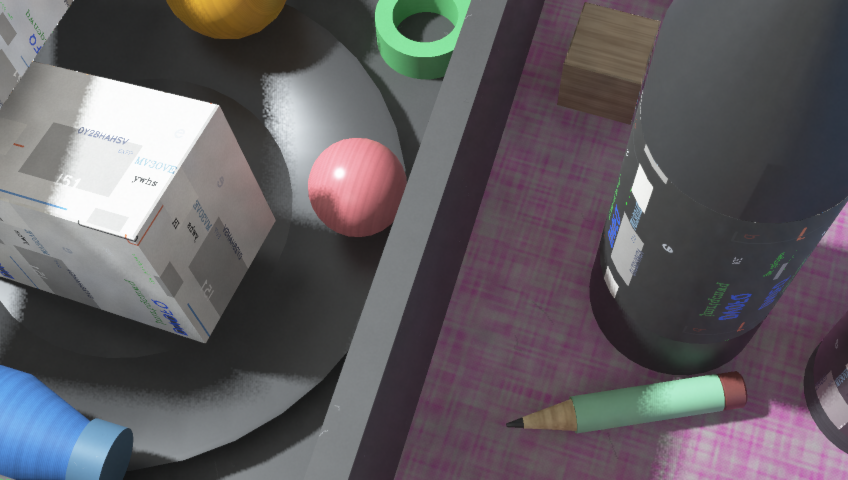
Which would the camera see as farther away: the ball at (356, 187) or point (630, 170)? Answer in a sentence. Of the ball at (356, 187) and point (630, 170), the one farther from the camera is the ball at (356, 187).
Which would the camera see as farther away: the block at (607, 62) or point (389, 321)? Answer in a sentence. Of the block at (607, 62) and point (389, 321), the one farther from the camera is the block at (607, 62).
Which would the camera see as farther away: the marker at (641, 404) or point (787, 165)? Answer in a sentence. Of the marker at (641, 404) and point (787, 165), the one farther from the camera is the marker at (641, 404).
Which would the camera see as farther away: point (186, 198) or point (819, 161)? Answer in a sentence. Of point (186, 198) and point (819, 161), the one farther from the camera is point (186, 198).
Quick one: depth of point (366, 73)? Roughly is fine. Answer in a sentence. The image puts point (366, 73) at a depth of 0.53 m.
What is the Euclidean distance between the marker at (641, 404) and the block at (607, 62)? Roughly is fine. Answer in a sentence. The distance from the marker at (641, 404) to the block at (607, 62) is 0.16 m.
